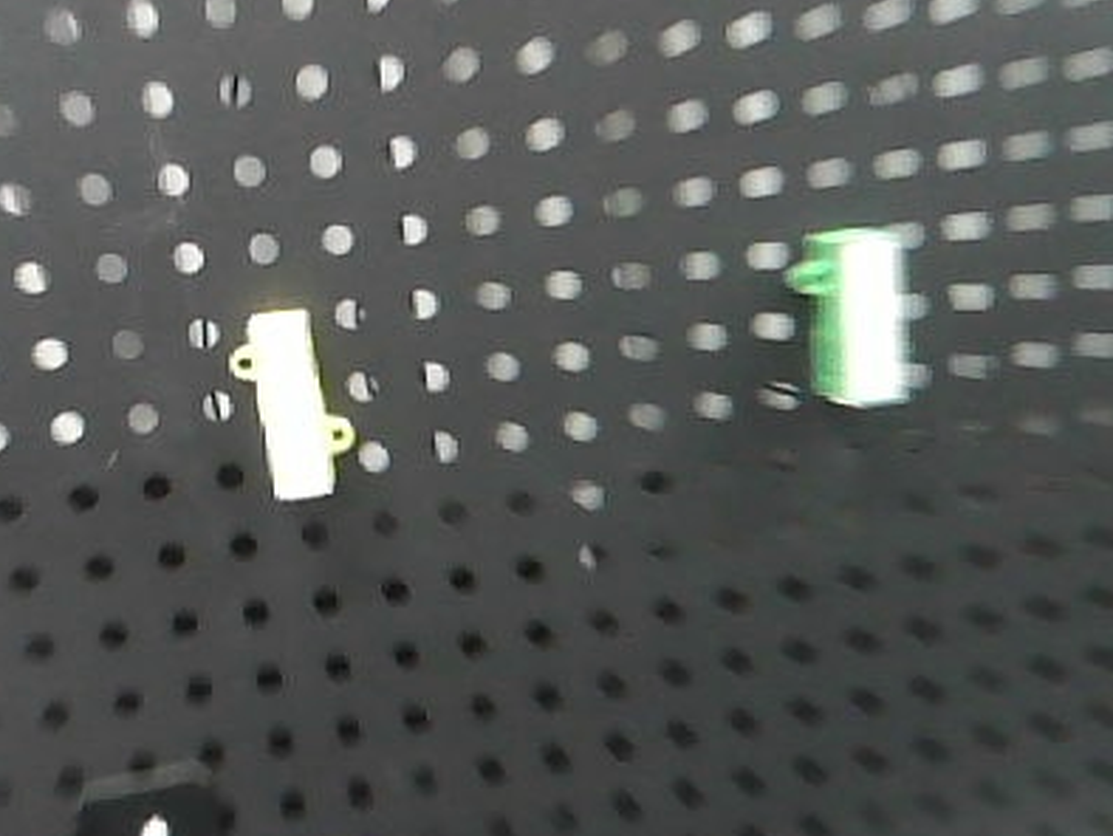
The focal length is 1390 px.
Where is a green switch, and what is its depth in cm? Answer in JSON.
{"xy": [851, 269], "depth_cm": 30.6}
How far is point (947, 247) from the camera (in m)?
0.327
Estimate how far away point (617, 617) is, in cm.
33.3
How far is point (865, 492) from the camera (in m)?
0.337
